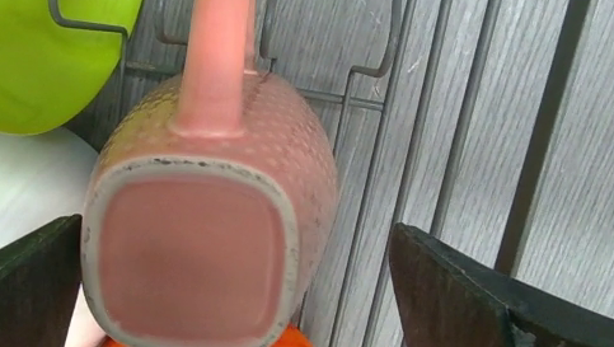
<question>How much distance separates the camera from the spot at x=431, y=55 (metres)?</question>
<answer>0.225 m</answer>
<question>Distance of the spot at x=559, y=212 from the lens (metres)?</question>
<answer>0.254 m</answer>
<question>If you measured from the camera, would the spot at x=89, y=329 or the spot at x=5, y=74 be closer?</question>
<answer>The spot at x=5, y=74</answer>
<question>Which of the spot at x=10, y=169 or the spot at x=423, y=141 is the shorter distance from the camera?</question>
<answer>The spot at x=10, y=169</answer>
<question>Estimate the distance from the camera to the spot at x=235, y=212. (Unit: metres)</question>
<answer>0.119 m</answer>
<question>Let me check the distance from the spot at x=423, y=141 to the spot at x=235, y=212. (Unit: metres)</question>
<answer>0.145 m</answer>
